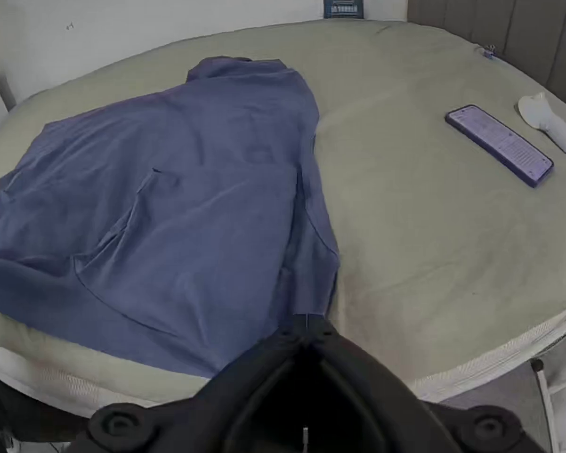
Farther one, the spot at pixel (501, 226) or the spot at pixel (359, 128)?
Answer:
the spot at pixel (359, 128)
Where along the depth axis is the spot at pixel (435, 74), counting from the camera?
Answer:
39.7 cm
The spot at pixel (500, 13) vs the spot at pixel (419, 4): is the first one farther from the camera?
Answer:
no
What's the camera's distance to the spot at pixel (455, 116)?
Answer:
31.1 cm
